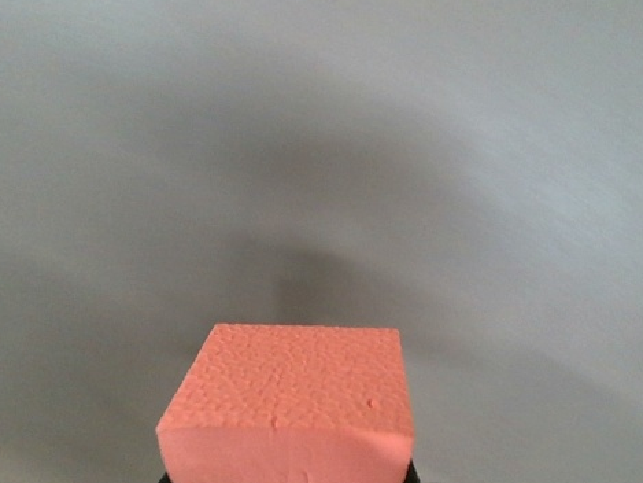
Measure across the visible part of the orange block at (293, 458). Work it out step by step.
True size ≈ 5.6 cm
Opposite edges: (163, 458), (410, 458)
Apparent size = 410 - 163 = 247 px
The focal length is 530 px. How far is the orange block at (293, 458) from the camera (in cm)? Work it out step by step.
Depth = focal length * true size / apparent size = 530 * 5.6 / 247 = 12.0 cm
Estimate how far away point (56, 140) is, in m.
0.266
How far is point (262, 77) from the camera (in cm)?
24.4
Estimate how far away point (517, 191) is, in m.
0.236
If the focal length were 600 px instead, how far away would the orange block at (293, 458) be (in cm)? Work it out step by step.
Depth = focal length * true size / apparent size = 600 * 5.6 / 247 = 13.6 cm
